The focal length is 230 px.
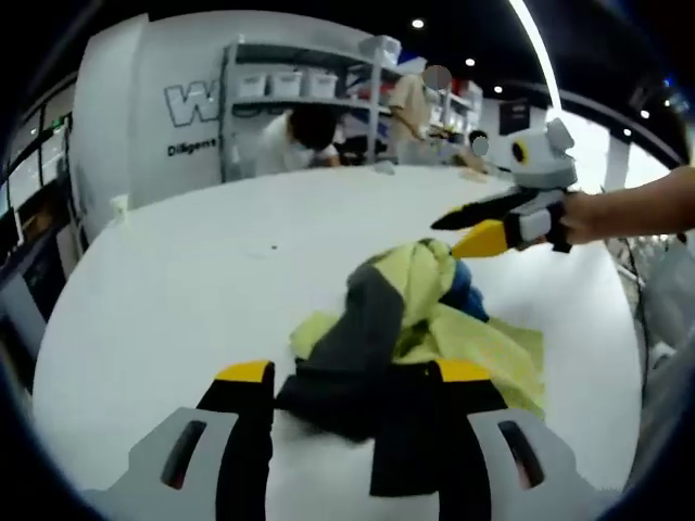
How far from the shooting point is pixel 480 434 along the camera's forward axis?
47 millimetres
